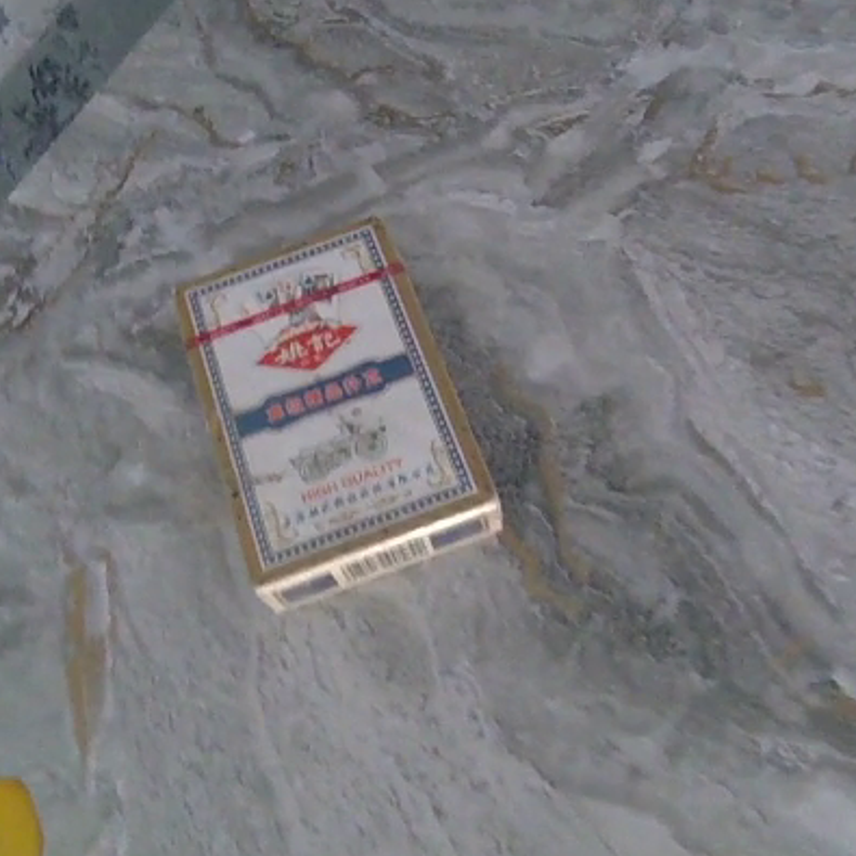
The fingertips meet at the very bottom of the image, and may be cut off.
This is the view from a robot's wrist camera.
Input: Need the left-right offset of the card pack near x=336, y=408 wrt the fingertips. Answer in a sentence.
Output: The TCP must translate sideways to align with the card pack near x=336, y=408, by 1.2 inches left.
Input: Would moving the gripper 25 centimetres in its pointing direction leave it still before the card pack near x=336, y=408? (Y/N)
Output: N
